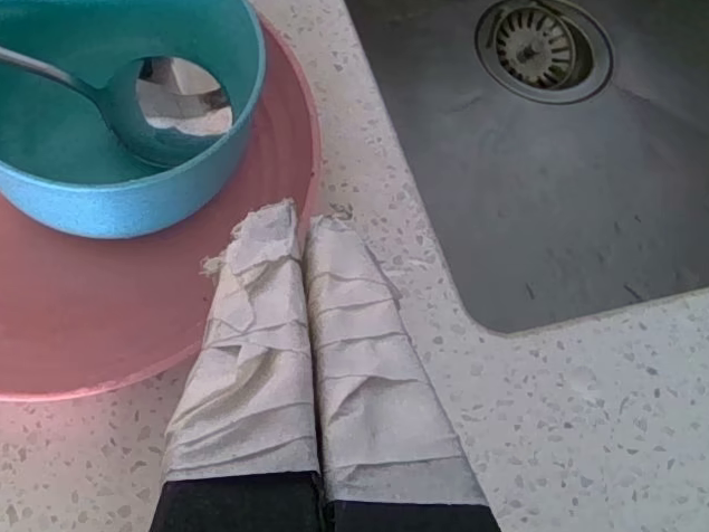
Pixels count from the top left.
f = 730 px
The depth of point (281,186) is 0.27 metres.
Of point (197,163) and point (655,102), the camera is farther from point (655,102).
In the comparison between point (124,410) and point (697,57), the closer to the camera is point (124,410).
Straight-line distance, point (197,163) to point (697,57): 0.60 metres.
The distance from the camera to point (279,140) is 0.28 metres.
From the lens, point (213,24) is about 0.28 metres away.
